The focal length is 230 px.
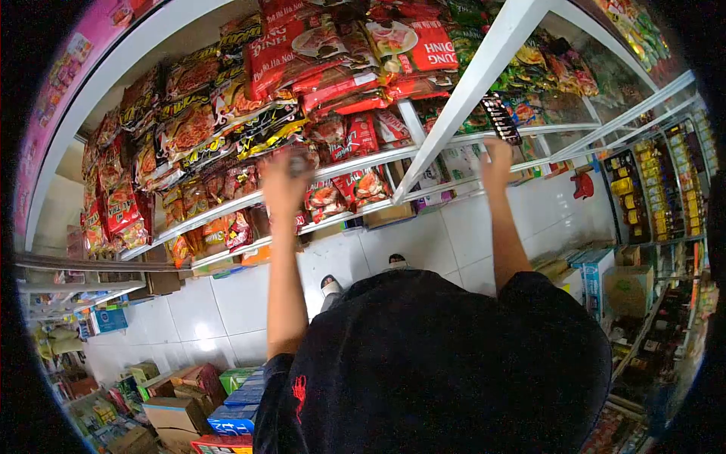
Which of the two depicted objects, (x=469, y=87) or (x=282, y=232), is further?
(x=282, y=232)

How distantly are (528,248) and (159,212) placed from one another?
6.407 ft

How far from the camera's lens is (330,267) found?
1.222 meters

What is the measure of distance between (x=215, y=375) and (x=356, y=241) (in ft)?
3.938

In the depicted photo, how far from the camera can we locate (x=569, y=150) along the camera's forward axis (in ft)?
2.398

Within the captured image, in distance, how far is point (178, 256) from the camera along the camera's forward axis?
63.4 cm

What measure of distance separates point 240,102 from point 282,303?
32.3cm

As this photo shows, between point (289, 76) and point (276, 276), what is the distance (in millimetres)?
307

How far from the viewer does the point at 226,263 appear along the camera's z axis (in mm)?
836

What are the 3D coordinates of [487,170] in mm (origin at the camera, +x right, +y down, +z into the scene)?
(219, -110, 384)

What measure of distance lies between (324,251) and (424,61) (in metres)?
1.052

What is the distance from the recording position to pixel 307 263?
120.2 cm

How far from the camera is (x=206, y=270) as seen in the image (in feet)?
2.620

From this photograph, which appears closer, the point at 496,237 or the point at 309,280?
the point at 496,237

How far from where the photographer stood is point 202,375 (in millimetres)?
857

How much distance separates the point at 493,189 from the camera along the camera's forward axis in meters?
0.383

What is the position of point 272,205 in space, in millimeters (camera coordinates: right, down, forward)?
(-160, -38, 356)

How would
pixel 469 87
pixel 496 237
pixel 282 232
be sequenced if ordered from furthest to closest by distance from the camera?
pixel 496 237 > pixel 282 232 > pixel 469 87

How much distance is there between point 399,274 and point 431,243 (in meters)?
0.973

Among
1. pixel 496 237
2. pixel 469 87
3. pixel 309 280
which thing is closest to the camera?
pixel 469 87

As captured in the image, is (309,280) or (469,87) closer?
(469,87)

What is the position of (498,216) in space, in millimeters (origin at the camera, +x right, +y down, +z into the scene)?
(237, -24, 385)

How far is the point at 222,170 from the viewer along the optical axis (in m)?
0.645
